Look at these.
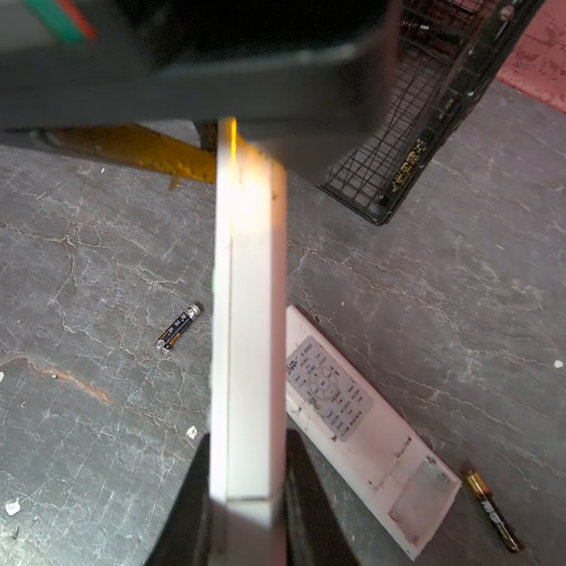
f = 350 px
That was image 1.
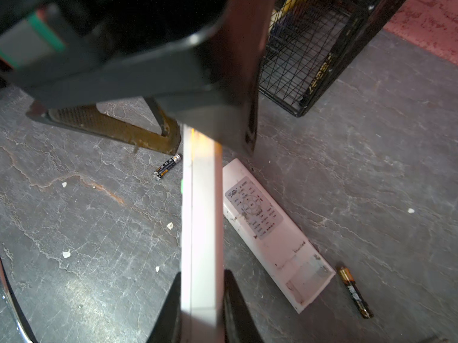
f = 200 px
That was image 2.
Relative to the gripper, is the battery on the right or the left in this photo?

right

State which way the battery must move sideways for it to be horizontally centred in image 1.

right

